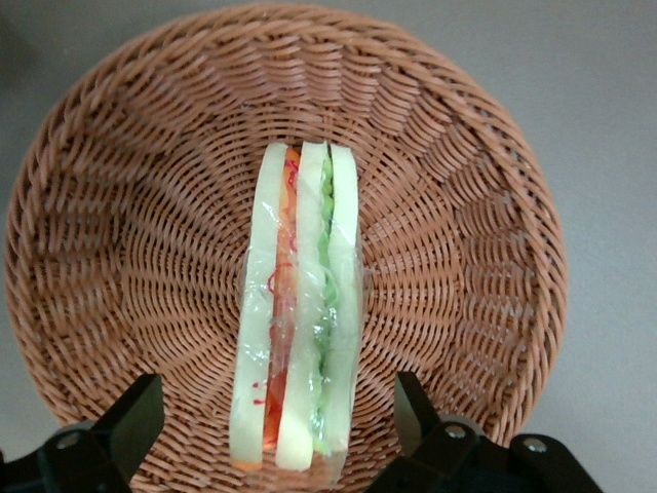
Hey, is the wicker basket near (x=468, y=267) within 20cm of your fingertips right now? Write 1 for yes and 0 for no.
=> 1
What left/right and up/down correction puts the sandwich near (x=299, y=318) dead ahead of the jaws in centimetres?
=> 0.1 to the left, 2.6 up
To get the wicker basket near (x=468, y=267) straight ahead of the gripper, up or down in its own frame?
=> up
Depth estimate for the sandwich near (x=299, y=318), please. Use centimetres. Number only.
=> 15.9
